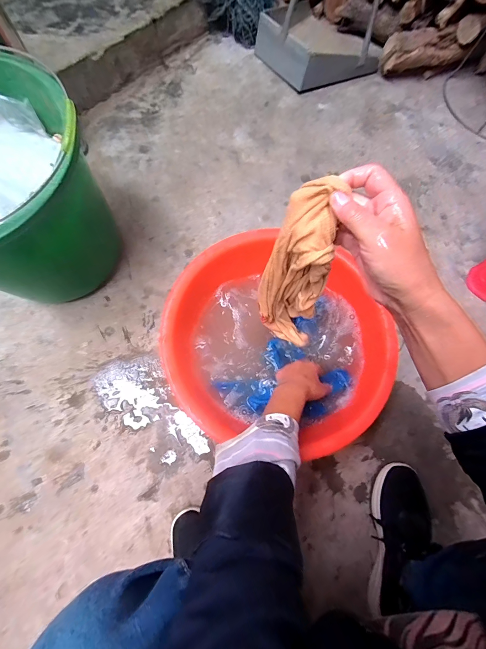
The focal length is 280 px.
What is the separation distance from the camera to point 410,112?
33.76 inches

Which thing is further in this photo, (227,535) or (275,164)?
(275,164)

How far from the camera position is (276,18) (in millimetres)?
832

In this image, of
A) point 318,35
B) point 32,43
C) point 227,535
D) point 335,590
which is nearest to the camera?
point 227,535

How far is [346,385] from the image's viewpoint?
1.741 feet

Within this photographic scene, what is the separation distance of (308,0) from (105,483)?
5.070 feet

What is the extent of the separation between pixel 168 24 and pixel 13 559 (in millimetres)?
1372

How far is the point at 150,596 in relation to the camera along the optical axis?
0.638 ft

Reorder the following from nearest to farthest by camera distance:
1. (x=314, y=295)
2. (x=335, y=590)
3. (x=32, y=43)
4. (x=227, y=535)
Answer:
(x=227, y=535) < (x=314, y=295) < (x=335, y=590) < (x=32, y=43)

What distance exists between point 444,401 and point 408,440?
0.400m

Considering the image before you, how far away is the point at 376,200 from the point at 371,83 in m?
0.982

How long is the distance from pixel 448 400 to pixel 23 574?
0.704 m

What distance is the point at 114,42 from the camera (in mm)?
753

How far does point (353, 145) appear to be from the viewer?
82.1cm

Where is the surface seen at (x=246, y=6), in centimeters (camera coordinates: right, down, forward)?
(0.9, -99.3, 87.7)

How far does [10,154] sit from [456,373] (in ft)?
2.093

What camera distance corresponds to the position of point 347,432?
18.04 inches

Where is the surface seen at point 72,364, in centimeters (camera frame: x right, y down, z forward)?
(-36.0, 8.4, 59.1)

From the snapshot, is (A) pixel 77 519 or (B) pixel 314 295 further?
(A) pixel 77 519

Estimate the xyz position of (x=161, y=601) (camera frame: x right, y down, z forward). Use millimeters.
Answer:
(-56, 191, 193)

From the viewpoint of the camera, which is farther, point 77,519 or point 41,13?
point 41,13

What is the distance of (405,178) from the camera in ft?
2.553

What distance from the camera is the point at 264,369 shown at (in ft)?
1.813
